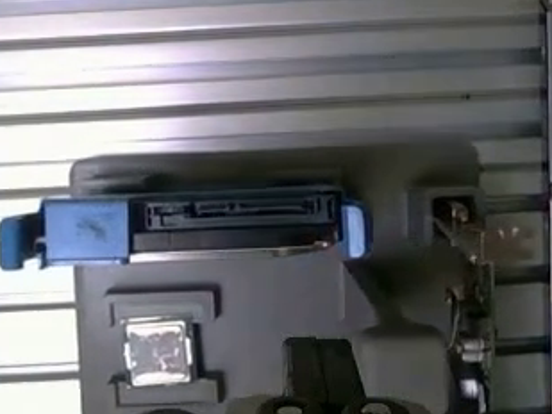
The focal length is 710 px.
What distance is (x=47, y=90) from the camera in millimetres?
373

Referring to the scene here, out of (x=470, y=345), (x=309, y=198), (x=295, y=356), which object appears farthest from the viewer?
(x=470, y=345)

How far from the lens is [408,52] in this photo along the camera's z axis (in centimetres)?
37.4

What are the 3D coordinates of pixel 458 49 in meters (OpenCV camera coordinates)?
(0.097, -0.085, 0.374)

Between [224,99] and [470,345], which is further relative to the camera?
[224,99]

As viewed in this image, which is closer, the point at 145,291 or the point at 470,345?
the point at 470,345

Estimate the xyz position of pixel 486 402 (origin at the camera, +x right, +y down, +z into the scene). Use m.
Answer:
(0.091, 0.085, 0.311)

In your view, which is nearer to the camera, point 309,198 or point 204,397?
point 309,198

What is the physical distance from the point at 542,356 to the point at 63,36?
31.2 centimetres

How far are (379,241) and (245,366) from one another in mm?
98

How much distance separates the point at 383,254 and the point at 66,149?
0.178 metres

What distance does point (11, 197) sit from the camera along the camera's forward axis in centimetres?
37.8

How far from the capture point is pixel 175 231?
0.743ft

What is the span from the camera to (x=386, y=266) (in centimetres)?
37.8

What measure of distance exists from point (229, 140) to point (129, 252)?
163 mm

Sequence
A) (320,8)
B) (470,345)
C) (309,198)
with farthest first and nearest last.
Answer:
1. (320,8)
2. (470,345)
3. (309,198)

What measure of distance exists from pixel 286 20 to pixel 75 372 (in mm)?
222

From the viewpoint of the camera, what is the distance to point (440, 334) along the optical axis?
24.4 centimetres

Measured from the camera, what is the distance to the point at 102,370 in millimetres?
379

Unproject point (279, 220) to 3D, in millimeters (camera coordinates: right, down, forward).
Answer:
(1, 4, 226)

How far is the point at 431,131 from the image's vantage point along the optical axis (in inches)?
14.89

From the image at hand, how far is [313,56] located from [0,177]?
180 mm

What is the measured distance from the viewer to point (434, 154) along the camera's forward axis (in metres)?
0.377
